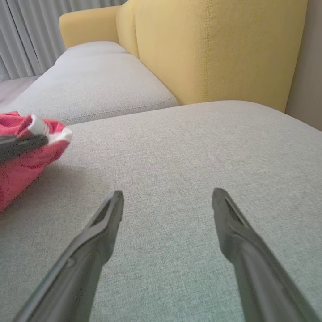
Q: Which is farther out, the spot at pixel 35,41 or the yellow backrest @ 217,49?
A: The more distant is the spot at pixel 35,41.
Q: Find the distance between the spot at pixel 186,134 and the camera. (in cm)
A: 34.5 cm.
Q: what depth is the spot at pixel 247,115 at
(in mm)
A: Approximately 414 mm.
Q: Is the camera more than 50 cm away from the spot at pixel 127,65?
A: yes
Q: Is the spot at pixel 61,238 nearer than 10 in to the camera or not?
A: yes
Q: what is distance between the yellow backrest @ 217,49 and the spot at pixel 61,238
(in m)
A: approx 0.571 m
